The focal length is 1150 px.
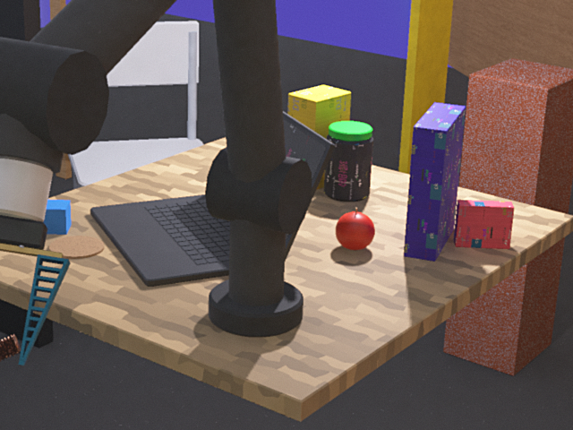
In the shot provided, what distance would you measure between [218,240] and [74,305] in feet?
0.977

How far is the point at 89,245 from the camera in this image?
1.822 meters

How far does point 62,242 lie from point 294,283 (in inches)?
15.21

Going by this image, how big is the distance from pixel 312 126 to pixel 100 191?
39.7 centimetres

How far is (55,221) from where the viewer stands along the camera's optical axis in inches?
73.24

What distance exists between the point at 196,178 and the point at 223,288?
1.872 ft

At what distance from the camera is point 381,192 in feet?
6.942

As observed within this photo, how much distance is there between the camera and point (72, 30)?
3.715 ft

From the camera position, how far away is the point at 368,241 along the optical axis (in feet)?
6.005

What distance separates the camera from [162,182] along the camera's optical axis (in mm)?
2124

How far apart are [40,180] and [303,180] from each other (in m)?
0.507

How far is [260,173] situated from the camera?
1486 millimetres

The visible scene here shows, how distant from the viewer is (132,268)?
68.66 inches

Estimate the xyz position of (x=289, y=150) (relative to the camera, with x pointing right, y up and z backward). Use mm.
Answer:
(5, 102, -1832)

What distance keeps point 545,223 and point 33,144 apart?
1142 mm

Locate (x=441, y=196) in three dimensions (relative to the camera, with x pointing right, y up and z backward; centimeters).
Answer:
(24.0, 2.8, -178.7)

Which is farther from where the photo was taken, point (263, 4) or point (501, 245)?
point (501, 245)

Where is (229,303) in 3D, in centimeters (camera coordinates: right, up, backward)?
(-7.7, -12.0, -156.8)

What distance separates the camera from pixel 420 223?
1.805 metres
